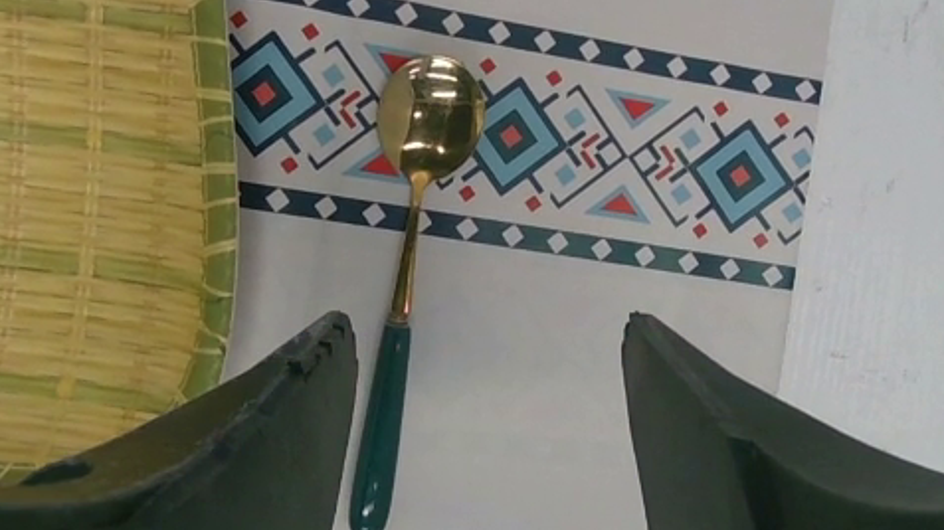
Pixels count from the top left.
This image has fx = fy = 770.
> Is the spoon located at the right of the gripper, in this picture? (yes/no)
No
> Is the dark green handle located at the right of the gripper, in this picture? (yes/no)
No
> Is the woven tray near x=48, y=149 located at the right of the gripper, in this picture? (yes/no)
No
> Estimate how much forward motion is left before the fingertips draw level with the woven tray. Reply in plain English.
The approach depth from the fingertips to the woven tray is about 116mm.
